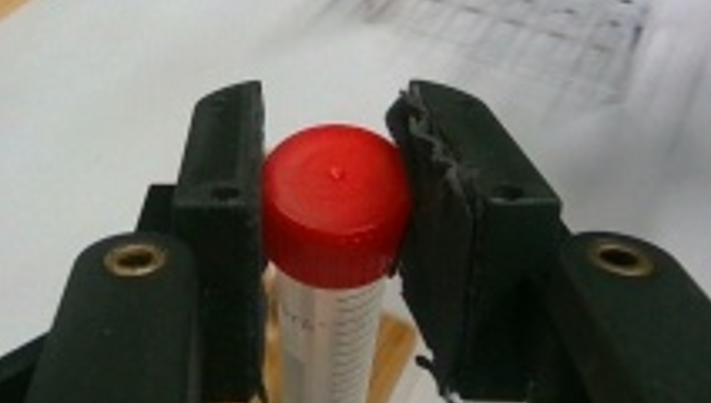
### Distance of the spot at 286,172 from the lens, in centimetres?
Roughly 9.3 centimetres.

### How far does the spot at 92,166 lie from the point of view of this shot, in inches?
Approximately 14.5 inches.

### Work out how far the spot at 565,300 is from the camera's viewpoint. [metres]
Somewhere near 0.071 metres.

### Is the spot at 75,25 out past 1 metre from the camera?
no

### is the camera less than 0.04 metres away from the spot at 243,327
no

